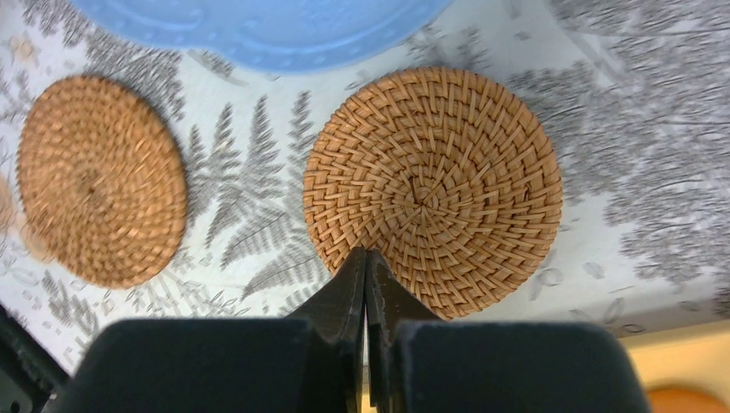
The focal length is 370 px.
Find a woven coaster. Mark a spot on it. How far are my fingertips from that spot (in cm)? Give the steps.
Where the fingertips would meet: pixel (366, 256), depth ≈ 14.9 cm
Woven coaster: pixel (432, 175), depth ≈ 14.1 cm
Forward = object depth − fingertip depth = 14.1 − 14.9 = -0.8 cm
Right of the fingertips ≈ 2.5 cm
Down from the fingertips ≈ -3.1 cm
Straight-line distance = √(forward² + right² + down²) = √((-0.8)² + 2.5² + (-3.1)²) = 4.1 cm
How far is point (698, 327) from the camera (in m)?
0.125
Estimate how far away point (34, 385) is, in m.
0.227
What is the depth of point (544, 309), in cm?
14.4
